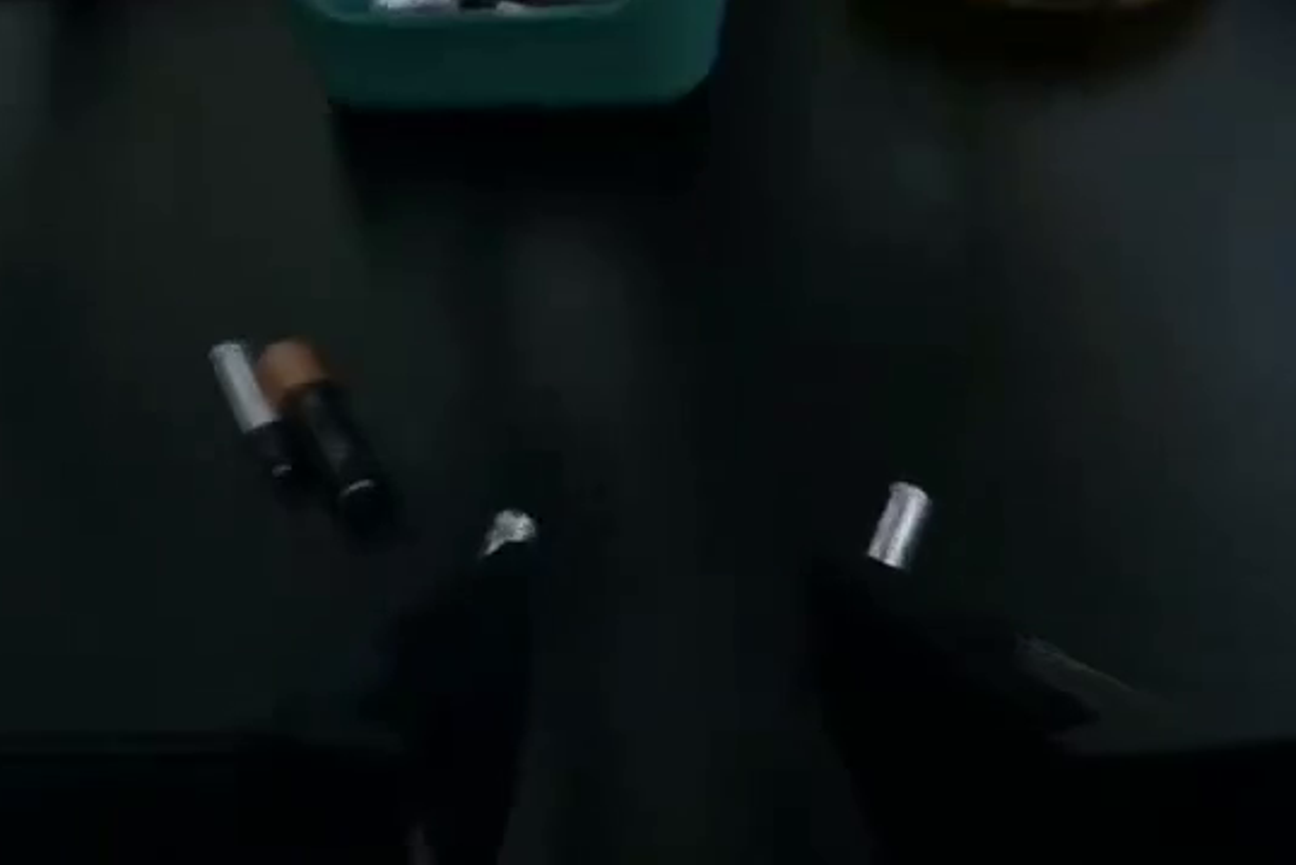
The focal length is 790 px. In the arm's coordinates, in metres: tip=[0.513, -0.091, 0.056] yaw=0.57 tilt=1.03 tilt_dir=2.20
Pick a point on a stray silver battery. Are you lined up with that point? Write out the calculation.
Stray silver battery: at (902, 526)
Spot straight below the gripper: (667, 692)
Gap right in the picture ≈ 0.051 m
Gap up in the picture ≈ 0.033 m
Picture right, in the arm's axes = (cos(yaw), sin(yaw)) = (cos(0.57), sin(0.57)) = (0.842, 0.540)
Picture up, in the arm's axes = (-sin(yaw), cos(yaw)) = (-0.540, 0.842)
Move = gap right × picture right + gap up × picture up = 0.051 × (0.842, 0.540) + 0.033 × (-0.540, 0.842) = (0.025, 0.055) m
Goal = tip + move = (0.513, -0.091) + (0.025, 0.055) = (0.538, -0.036) m
Distance to move = √(0.025² + 0.055²) = 0.060 m
Lined up (within 0.02 m)? 0.060 ≥ 0.02, so no
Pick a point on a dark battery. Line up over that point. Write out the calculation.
Dark battery: at (324, 432)
Spot straight below the gripper: (667, 692)
Gap right in the picture ≈ -0.073 m
Gap up in the picture ≈ 0.056 m
Picture right, in the arm's axes = (cos(yaw), sin(yaw)) = (cos(0.57), sin(0.57)) = (0.842, 0.540)
Picture up, in the arm's axes = (-sin(yaw), cos(yaw)) = (-0.540, 0.842)
Move = gap right × picture right + gap up × picture up = -0.073 × (0.842, 0.540) + 0.056 × (-0.540, 0.842) = (-0.092, 0.008) m
Goal = tip + move = (0.513, -0.091) + (-0.092, 0.008) = (0.421, -0.083) m
Distance to move = √((-0.092)² + 0.008²) = 0.092 m
Lined up already (within 0.02 m)? 0.092 ≥ 0.02, so no
